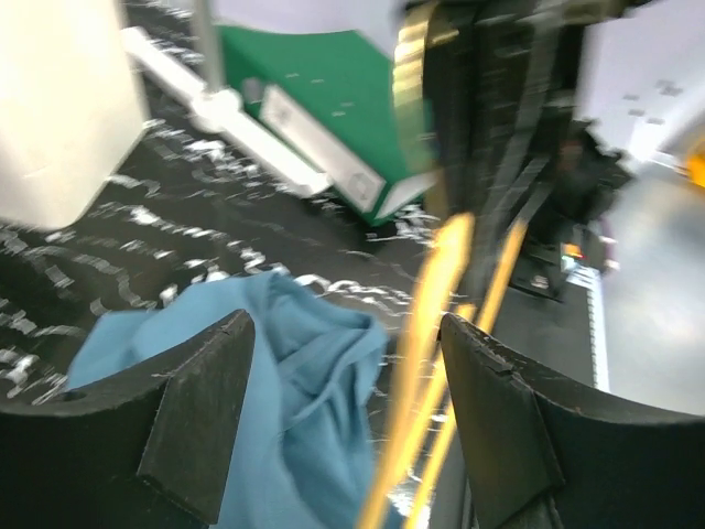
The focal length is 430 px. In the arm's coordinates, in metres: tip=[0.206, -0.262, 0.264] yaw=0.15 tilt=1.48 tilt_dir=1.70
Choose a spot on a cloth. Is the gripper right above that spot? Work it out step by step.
Cloth: pixel (302, 465)
Going straight down, the gripper lands at: (297, 460)
Offset right in the picture ≈ 0.004 m
Offset up in the picture ≈ -0.004 m
Picture right, in the arm's axes = (cos(yaw), sin(yaw)) = (cos(0.15), sin(0.15)) = (0.989, 0.149)
Picture up, in the arm's axes = (-sin(yaw), cos(yaw)) = (-0.149, 0.989)
Move = offset right * picture right + offset up * picture up = 0.004 * (0.989, 0.149) + (-0.004) * (-0.149, 0.989) = (0.005, -0.003) m
Target = tip + move = (0.206, -0.262) + (0.005, -0.003) = (0.211, -0.265) m
Length of the move = sqrt(0.005^2 + (-0.003)^2) = 0.006 m
Lined up (within 0.02 m)? 0.006 < 0.02, so yes
